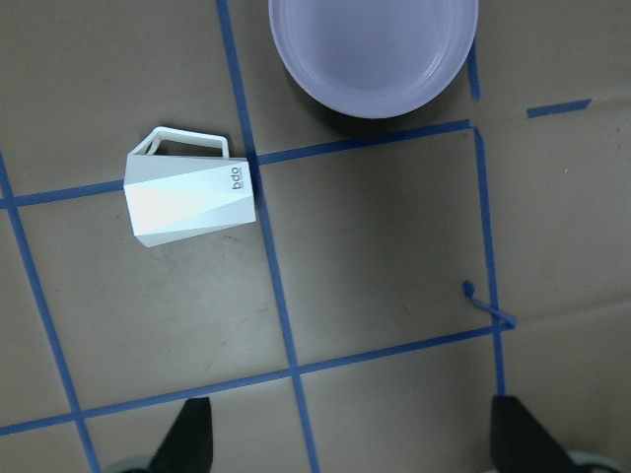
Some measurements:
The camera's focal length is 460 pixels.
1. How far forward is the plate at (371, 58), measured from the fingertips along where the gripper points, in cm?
Around 31.7 cm forward.
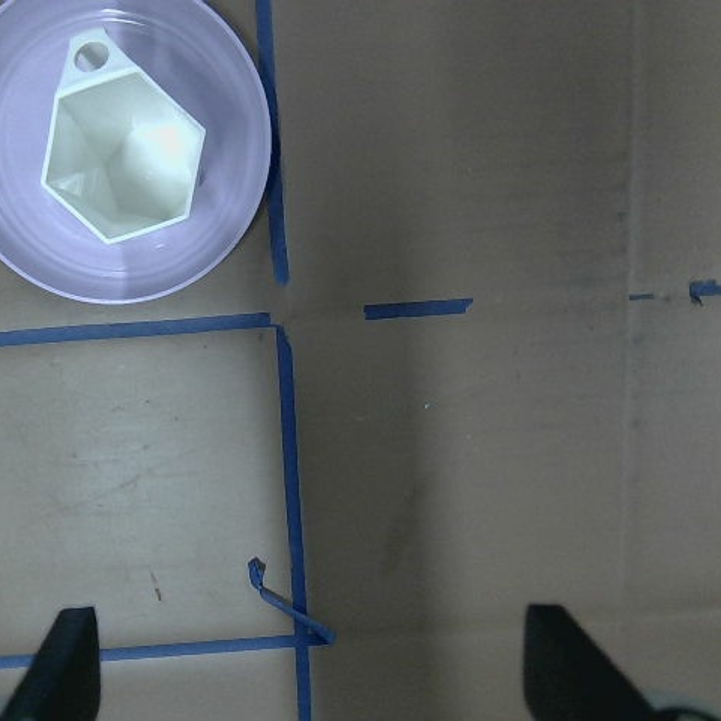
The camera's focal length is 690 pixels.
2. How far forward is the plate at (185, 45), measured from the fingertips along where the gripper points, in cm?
Around 30.0 cm forward.
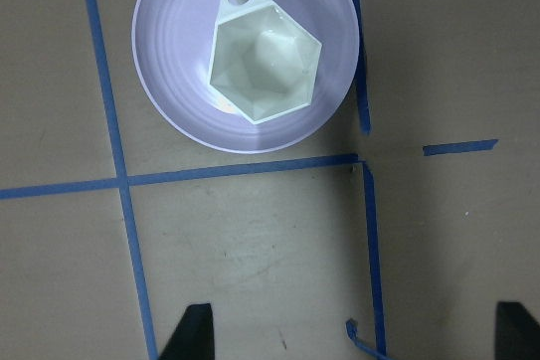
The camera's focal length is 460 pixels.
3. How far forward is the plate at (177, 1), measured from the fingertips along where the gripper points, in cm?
Around 27.3 cm forward.
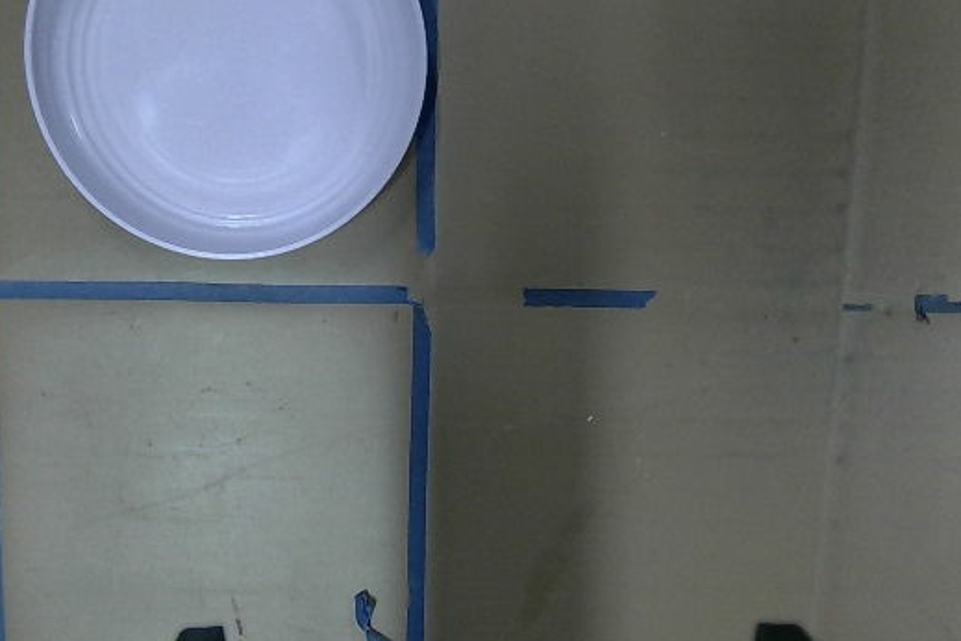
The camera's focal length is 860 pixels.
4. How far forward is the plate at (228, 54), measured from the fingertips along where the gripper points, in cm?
Around 30.8 cm forward.
